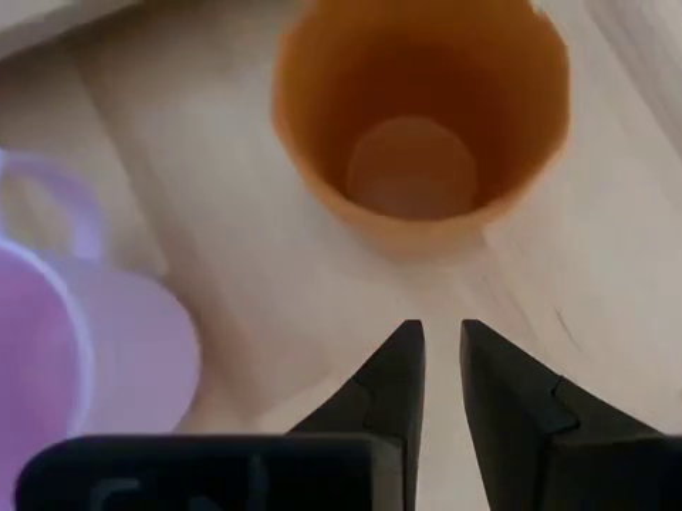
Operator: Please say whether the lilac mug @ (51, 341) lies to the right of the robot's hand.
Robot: No.
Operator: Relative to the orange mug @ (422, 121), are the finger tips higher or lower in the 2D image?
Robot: Lower.
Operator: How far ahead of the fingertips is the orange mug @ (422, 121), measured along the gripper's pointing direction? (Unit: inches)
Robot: Approx. 5.6 in.
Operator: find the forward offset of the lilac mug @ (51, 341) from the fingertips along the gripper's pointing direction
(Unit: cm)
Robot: Approx. 8.1 cm.
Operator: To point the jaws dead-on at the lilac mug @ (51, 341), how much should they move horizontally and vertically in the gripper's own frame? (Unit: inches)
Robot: 6.6 in to the left and 1.9 in down.
